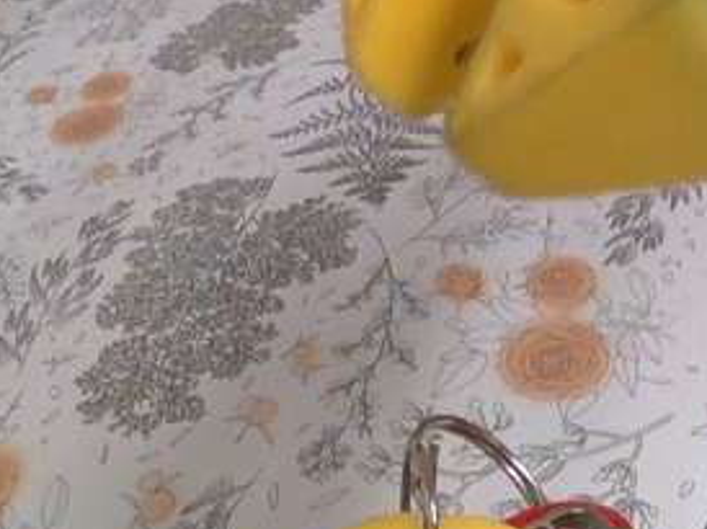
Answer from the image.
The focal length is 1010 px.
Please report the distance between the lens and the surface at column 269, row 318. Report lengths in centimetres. 39.7 cm.
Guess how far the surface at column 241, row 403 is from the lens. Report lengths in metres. 0.365 m.
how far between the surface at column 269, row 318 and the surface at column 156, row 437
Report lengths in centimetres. 6.5 cm.
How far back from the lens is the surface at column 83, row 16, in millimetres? 663 mm.
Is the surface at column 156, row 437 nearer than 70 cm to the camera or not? Yes.
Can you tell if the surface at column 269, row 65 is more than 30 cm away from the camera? Yes.
